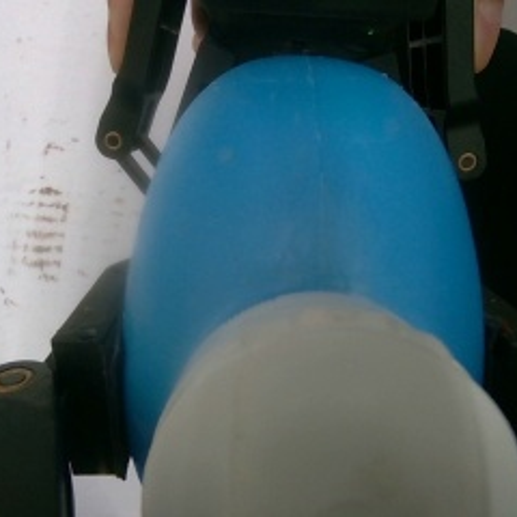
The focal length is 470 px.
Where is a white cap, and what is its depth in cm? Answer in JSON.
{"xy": [330, 418], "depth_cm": 5.0}
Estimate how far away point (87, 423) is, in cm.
7.6
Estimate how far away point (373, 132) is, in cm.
7.0
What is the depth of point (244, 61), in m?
0.11
